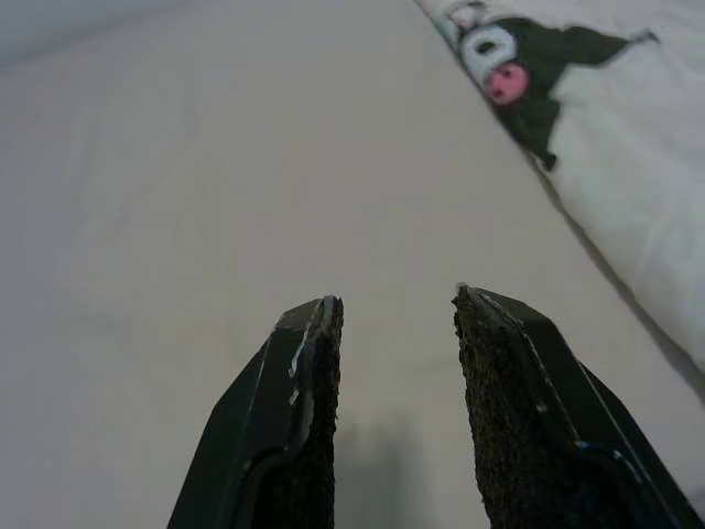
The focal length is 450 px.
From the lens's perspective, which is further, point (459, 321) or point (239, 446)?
point (459, 321)

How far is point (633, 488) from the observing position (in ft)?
0.185

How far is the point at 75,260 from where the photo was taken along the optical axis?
0.451 m

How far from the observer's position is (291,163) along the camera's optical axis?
0.471 metres

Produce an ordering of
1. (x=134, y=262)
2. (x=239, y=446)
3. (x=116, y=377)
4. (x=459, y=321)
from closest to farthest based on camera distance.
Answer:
(x=239, y=446), (x=459, y=321), (x=116, y=377), (x=134, y=262)

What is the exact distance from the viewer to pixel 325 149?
474mm

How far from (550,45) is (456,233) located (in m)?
0.218

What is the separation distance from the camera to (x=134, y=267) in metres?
0.432

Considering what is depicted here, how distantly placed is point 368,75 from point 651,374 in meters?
0.419

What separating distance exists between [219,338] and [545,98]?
1.177 ft

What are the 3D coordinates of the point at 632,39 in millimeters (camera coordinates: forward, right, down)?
(416, 260, -213)

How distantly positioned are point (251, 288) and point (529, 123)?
0.291m

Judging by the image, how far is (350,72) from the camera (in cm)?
53.9

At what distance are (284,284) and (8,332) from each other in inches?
10.63

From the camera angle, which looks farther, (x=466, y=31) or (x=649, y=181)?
(x=466, y=31)

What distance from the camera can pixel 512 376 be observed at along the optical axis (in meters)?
0.072

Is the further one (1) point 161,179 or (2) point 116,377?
(1) point 161,179

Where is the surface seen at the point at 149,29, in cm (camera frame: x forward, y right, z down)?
(80.6, -37.6, -43.0)

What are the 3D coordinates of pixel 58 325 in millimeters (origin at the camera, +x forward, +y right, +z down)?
(410, -274, 56)

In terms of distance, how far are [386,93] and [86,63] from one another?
607 millimetres

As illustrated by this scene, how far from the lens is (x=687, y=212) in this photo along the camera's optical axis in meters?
0.299

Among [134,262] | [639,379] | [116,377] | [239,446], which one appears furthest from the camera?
[134,262]

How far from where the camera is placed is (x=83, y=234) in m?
0.470
